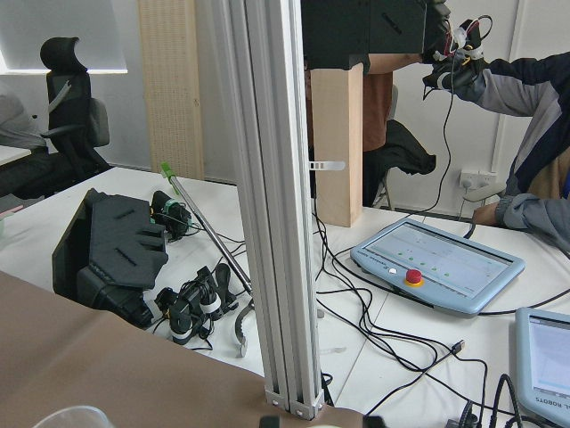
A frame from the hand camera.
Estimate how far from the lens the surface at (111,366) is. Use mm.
589 mm, roughly.
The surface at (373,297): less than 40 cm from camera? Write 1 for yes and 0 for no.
0
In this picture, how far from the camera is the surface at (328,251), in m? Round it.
0.97 m.
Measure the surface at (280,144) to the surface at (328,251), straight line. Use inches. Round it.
Around 26 in, point to point.
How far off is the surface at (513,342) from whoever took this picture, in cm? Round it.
The depth is 69 cm.
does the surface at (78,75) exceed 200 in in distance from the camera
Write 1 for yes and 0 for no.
0
